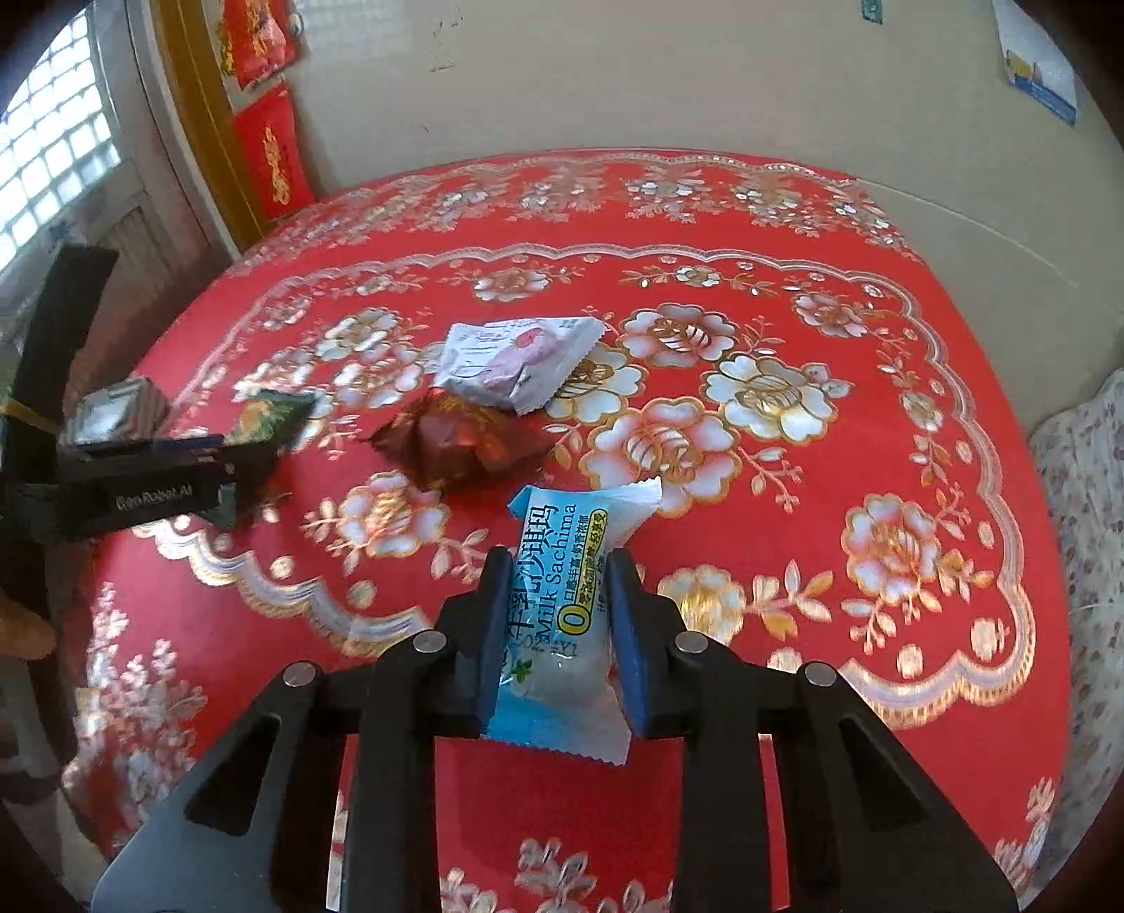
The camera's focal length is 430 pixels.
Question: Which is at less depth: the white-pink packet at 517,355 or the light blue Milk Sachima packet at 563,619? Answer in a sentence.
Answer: The light blue Milk Sachima packet is nearer the lens.

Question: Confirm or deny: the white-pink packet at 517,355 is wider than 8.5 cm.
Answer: no

